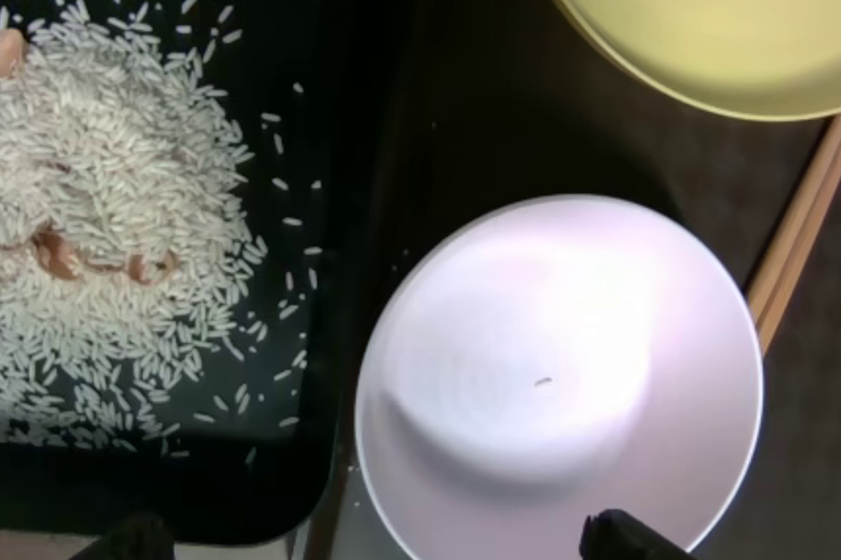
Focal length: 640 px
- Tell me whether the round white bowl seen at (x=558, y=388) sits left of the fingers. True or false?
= False
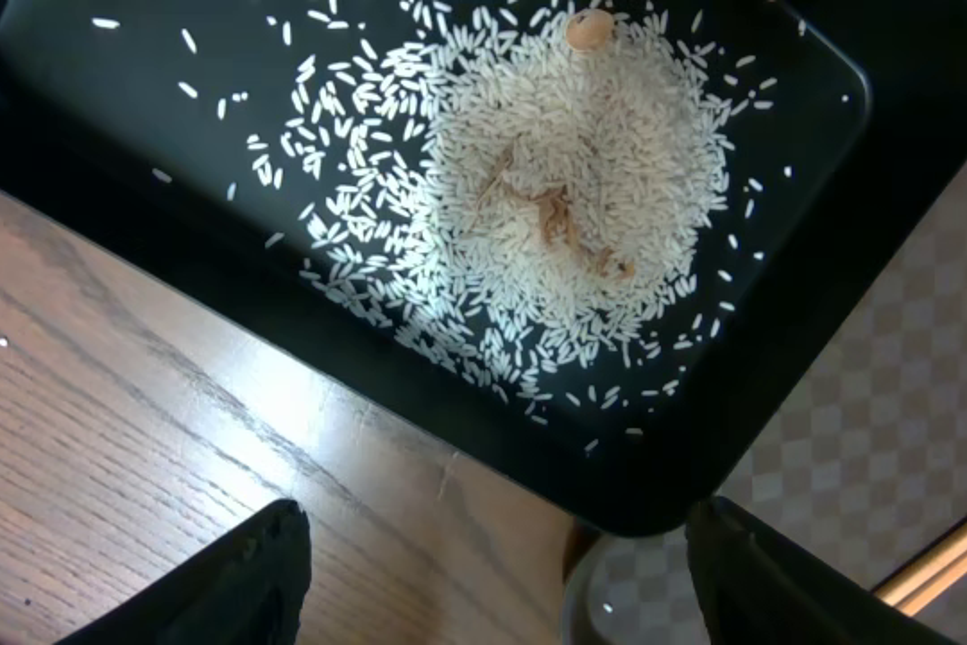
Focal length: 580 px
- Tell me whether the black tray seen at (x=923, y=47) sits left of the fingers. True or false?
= False
